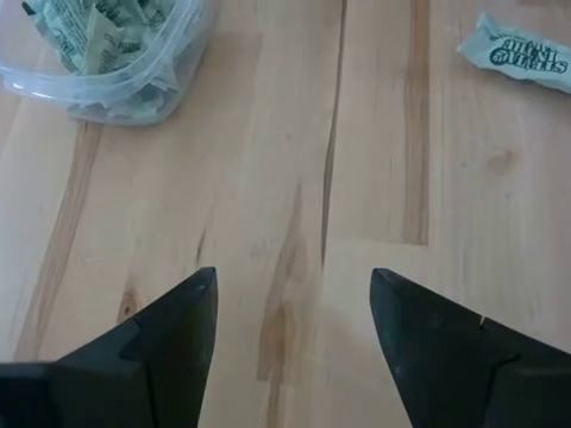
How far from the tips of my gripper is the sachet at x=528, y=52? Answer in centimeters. 17.0 cm.
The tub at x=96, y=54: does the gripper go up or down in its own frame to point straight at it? Up.
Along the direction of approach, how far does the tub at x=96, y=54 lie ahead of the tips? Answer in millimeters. 84 mm.
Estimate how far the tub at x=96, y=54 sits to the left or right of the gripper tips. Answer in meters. 0.082 m to the left.
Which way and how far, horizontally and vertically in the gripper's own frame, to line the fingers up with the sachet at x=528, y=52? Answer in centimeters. 11.8 cm to the right, 6.7 cm up.
